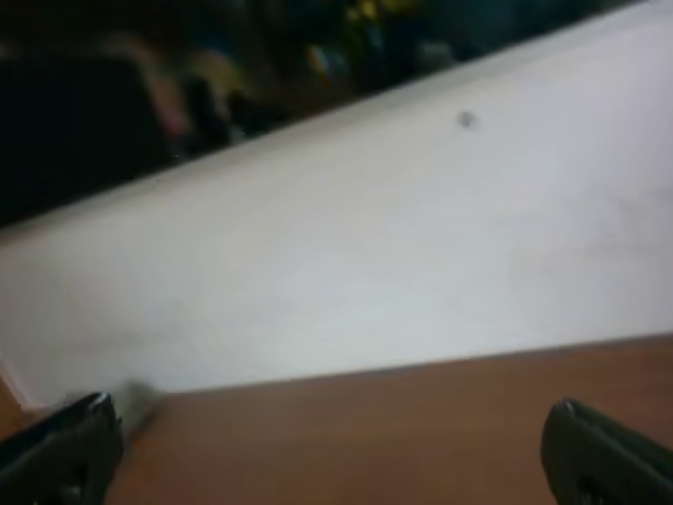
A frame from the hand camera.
> Tell me how far into the scene point (63, 25) sits, measured from the camera. Reply in plain English.
I'd say 0.950 m.
> Distance of point (602, 143) from the lens? Reply in plain English.
I'd say 0.520 m.
> Estimate depth: point (637, 393). Reply in plain English.
Point (637, 393) sits about 0.510 m away.
> Report the depth value at point (171, 373). Reply in plain English.
Around 0.858 m.
> Of point (624, 481) and point (345, 282), is the latter farther from the camera? Yes or no?
yes
> Give me the direct distance from point (499, 371) to point (345, 282). Reply in plain English.
About 0.246 m, straight-line.
